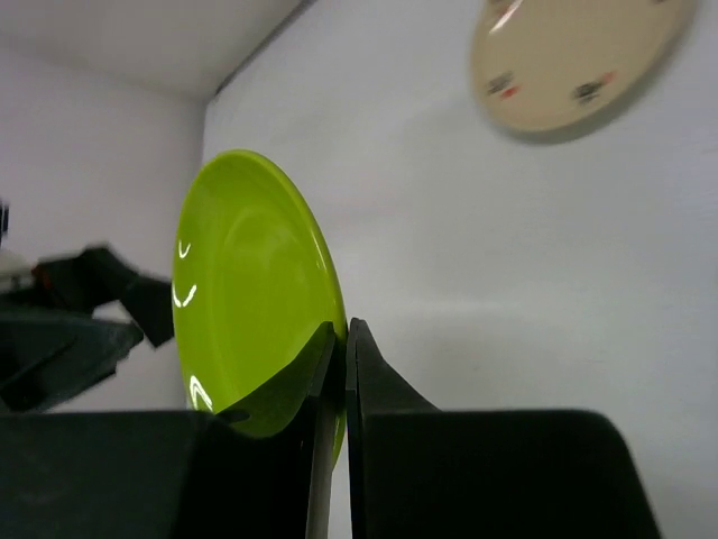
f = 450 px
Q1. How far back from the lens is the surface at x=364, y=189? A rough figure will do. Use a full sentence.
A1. In camera coordinates, the surface at x=364, y=189 has a depth of 47 cm.

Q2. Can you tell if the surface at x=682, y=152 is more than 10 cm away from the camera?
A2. Yes.

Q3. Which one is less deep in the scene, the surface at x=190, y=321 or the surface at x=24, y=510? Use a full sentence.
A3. Between the surface at x=24, y=510 and the surface at x=190, y=321, the nearer to the camera turns out to be the surface at x=24, y=510.

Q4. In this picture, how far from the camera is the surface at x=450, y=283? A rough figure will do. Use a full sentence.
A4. The camera is separated from the surface at x=450, y=283 by 37 cm.

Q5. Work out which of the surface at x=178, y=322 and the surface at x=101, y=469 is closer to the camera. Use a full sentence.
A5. Of the surface at x=178, y=322 and the surface at x=101, y=469, the lower depth value goes to the surface at x=101, y=469.

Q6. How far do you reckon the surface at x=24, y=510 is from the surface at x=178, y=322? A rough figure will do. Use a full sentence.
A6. The segment joining the surface at x=24, y=510 and the surface at x=178, y=322 has a length of 22 cm.

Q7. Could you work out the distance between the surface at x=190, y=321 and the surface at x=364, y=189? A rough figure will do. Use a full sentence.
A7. A straight line from the surface at x=190, y=321 to the surface at x=364, y=189 would be 28 cm long.

